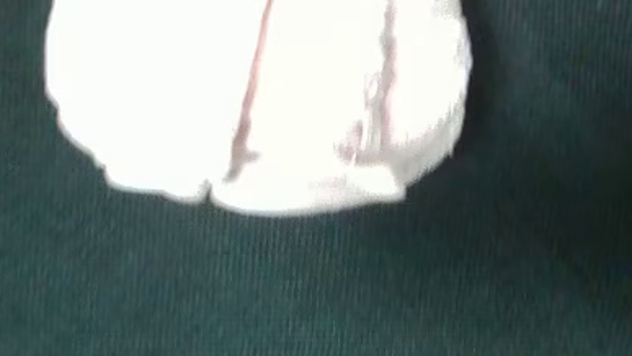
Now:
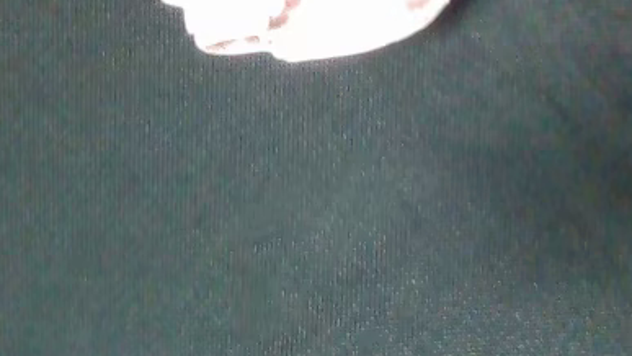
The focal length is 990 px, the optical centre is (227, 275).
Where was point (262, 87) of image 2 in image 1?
[196, 211]
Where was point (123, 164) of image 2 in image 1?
[7, 299]
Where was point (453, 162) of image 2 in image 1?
[435, 323]
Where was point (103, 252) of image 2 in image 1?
out of view
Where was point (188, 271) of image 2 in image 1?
out of view
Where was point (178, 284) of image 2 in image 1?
out of view
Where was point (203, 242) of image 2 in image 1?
out of view
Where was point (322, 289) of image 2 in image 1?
out of view
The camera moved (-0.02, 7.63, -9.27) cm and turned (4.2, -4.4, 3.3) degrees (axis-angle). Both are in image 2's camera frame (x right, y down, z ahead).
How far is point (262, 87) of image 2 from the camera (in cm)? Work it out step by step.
In image 1: (196, 211)
Lens distortion: small
Corrected for the turn = (196, 211) rotated by (-4.2, 4.4, -3.3) degrees = (271, 283)
Parallax in y = 283 - 87 = 196 px
Pixels from centre = 283 - 275 = 8 px
Depth = (focal length * move down - pixels from centre * move ahead) / parallax = (990 * 7.63 - 8 * (-9.27)) / 196 = (7553.7 - (-74.16)) / 196 = 7627.86 / 196 = 38.9 cm
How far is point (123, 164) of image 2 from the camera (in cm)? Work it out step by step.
In image 1: (7, 299)
Lens distortion: small
Corrected for the turn = (7, 299) rotated by (-4.2, 4.4, -3.3) degrees = (89, 381)
Parallax in y = 381 - 164 = 217 px
Pixels from centre = 381 - 275 = 106 px
Depth = (focal length * move down - pixels from centre * move ahead) / parallax = (990 * 7.63 - 106 * (-9.27)) / 217 = (7553.7 - (-982.62)) / 217 = 8536.32 / 217 = 39.3 cm
